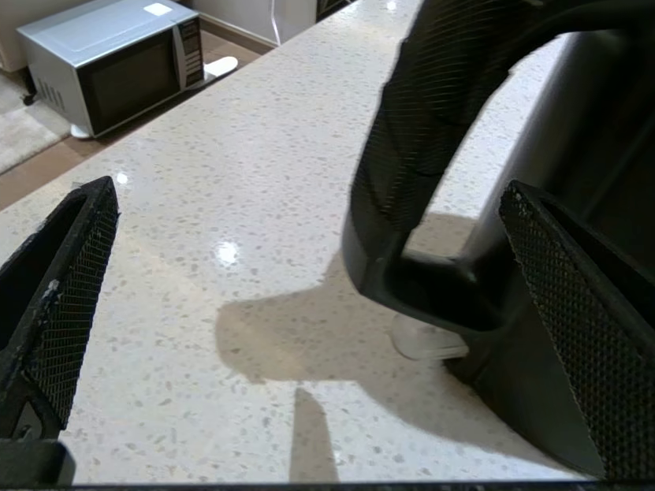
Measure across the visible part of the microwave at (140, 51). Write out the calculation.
True size ~ 55.3 cm
Endpoints: (36, 89), (199, 30)
Size in pixels = sqrt((199 - 36)**2 + (89 - 30)**2) = 173 px
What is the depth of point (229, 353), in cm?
23.1
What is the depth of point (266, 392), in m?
0.218
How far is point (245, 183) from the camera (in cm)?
30.6
